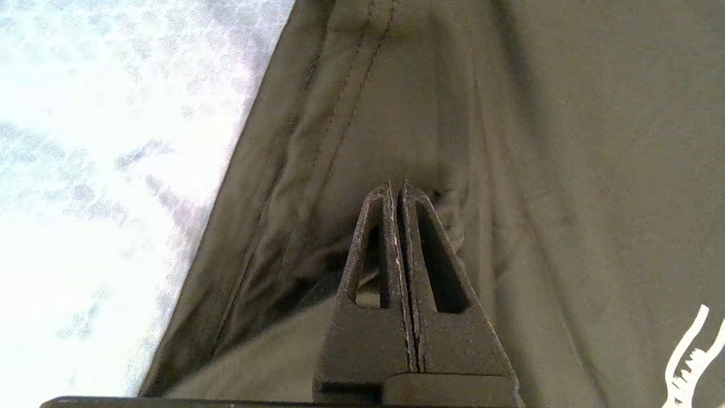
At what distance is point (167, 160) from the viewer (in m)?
0.123

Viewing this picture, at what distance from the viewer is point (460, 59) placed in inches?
5.51

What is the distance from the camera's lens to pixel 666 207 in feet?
0.618

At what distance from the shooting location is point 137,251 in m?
0.127

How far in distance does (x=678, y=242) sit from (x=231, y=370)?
231 millimetres

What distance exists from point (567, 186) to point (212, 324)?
0.158 meters

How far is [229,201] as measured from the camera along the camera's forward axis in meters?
0.127

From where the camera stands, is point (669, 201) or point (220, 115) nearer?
point (220, 115)

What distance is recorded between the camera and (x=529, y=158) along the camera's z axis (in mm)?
158

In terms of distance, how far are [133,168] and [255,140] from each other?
0.134ft

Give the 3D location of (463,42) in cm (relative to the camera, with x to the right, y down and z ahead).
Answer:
(3.8, -6.3, 13.9)

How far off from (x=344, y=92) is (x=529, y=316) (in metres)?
0.132

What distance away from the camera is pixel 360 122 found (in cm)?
13.4

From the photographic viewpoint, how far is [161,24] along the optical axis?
114 millimetres

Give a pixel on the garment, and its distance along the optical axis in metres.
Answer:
[567,141], 0.160 metres

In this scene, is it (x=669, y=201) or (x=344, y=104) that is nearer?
(x=344, y=104)

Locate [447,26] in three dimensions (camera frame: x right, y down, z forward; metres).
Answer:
(0.031, -0.067, 0.135)
